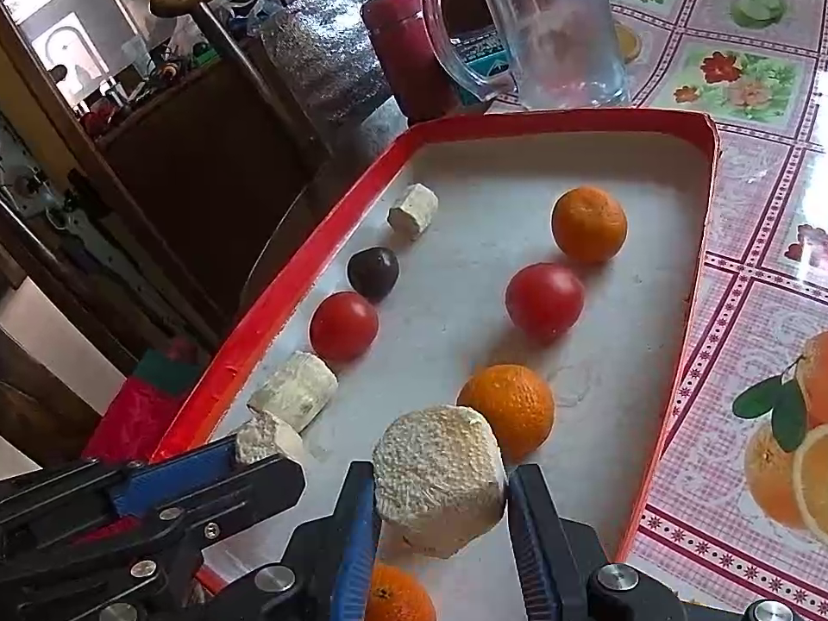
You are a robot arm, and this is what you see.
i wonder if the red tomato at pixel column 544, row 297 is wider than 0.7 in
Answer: yes
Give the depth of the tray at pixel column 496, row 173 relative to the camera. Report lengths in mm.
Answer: 316 mm, roughly.
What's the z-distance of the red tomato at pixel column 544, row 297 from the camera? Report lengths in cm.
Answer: It's about 20.6 cm away.
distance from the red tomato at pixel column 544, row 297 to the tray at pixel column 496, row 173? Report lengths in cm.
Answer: Just about 14.0 cm.
